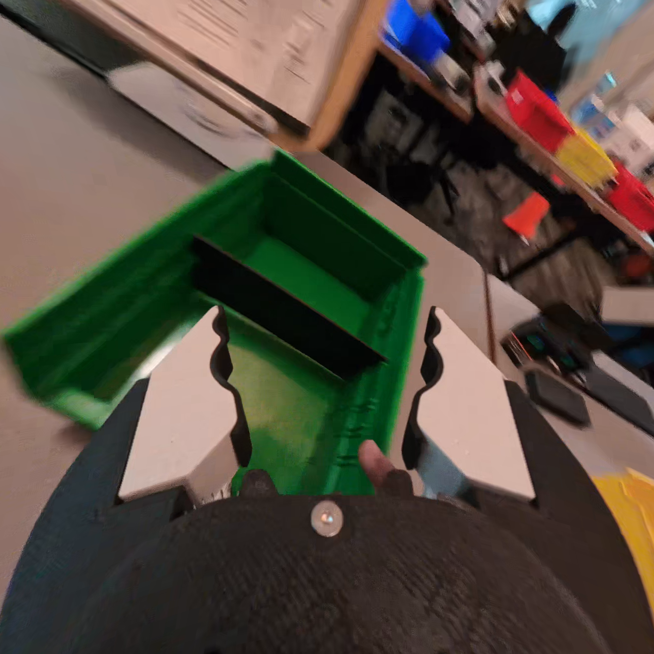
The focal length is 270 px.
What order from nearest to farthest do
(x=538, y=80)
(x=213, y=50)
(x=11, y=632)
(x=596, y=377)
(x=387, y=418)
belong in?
(x=11, y=632) → (x=387, y=418) → (x=213, y=50) → (x=596, y=377) → (x=538, y=80)

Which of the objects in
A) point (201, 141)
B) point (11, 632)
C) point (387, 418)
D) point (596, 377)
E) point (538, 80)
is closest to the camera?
point (11, 632)

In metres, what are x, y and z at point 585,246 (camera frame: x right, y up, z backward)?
(3.553, 1.103, -3.774)

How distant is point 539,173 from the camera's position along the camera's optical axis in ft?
4.615

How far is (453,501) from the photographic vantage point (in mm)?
64

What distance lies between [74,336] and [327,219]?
259mm

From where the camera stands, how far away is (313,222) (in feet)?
1.102

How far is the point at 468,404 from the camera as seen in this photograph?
0.076 metres

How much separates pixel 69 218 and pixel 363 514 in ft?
1.190

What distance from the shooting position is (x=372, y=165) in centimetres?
207.0

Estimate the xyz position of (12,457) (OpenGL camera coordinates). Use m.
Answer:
(-0.208, -0.086, -0.182)

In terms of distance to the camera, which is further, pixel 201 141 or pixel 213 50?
pixel 201 141

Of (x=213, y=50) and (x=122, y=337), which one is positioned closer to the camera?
(x=122, y=337)

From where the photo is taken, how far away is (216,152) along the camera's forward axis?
15.39 inches

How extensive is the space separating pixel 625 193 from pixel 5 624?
2.202 meters

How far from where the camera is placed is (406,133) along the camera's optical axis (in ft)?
8.444

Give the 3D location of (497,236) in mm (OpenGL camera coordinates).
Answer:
(1628, 865, -2615)

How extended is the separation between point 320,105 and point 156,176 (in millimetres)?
211

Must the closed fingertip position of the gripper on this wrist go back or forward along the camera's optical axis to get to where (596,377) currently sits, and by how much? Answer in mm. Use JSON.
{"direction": "forward", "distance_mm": 460}

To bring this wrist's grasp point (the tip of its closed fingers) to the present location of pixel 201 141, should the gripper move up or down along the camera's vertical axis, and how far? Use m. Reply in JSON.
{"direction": "up", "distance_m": 0.248}

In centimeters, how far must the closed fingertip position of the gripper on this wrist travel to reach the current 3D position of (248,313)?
15.3

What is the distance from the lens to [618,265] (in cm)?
407.8

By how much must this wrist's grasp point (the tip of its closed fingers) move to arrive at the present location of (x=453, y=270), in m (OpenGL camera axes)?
(0.249, 0.096, -0.388)

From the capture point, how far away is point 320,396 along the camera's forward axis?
0.295 meters

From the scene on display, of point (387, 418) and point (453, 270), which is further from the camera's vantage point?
point (453, 270)

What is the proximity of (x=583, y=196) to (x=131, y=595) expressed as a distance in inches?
76.43

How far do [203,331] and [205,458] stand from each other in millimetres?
55
